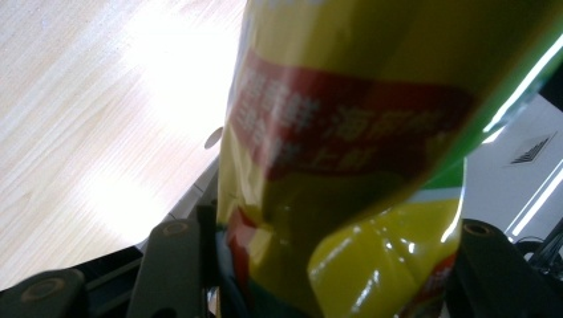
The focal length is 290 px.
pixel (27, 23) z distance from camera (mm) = 152
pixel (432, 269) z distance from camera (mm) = 62
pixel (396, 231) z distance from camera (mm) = 61
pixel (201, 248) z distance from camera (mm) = 70
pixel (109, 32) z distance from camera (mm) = 196
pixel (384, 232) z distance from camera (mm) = 61
